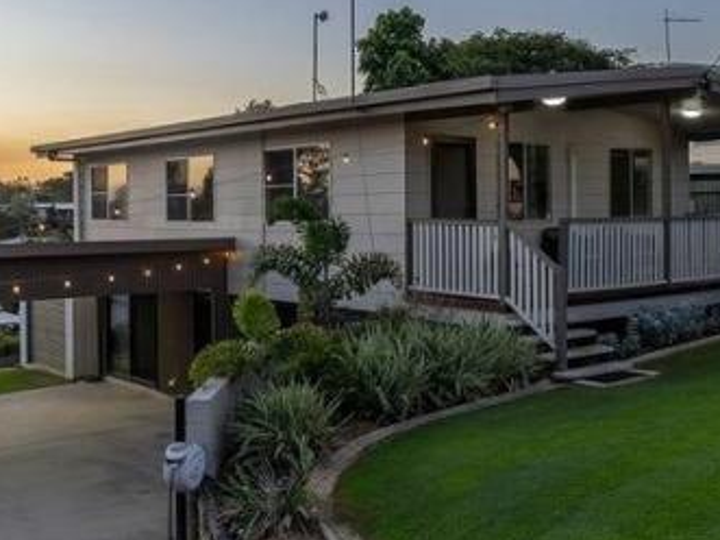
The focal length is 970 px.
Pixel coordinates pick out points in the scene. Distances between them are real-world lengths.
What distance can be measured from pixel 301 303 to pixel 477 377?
350 cm

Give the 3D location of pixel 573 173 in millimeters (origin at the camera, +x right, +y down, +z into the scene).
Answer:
(3237, -1483, 14507)

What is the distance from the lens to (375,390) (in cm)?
966

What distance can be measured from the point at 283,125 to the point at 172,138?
337 centimetres

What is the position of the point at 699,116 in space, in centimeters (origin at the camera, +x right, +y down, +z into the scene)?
(514, -232, 1428)

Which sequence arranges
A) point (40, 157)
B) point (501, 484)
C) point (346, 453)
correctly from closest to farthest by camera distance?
point (501, 484)
point (346, 453)
point (40, 157)

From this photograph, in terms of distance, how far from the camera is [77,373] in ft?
68.5

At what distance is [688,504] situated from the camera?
5815 mm

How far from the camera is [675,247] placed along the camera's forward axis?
12.7 m

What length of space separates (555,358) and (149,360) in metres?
10.2

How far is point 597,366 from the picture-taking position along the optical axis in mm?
10999

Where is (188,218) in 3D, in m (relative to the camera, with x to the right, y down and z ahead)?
(-3.08, -0.97, 17.67)

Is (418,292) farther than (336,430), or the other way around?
(418,292)

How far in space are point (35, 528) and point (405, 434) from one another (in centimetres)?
412

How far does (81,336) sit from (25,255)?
7.84m

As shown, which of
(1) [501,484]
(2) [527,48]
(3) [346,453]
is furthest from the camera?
(2) [527,48]

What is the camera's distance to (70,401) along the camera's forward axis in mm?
18142

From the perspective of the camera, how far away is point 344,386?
393 inches

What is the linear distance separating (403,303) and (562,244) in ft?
8.44

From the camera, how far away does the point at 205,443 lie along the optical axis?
29.1ft

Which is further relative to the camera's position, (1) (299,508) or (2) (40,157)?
(2) (40,157)

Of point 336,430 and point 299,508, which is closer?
point 299,508

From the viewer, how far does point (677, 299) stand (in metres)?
12.8
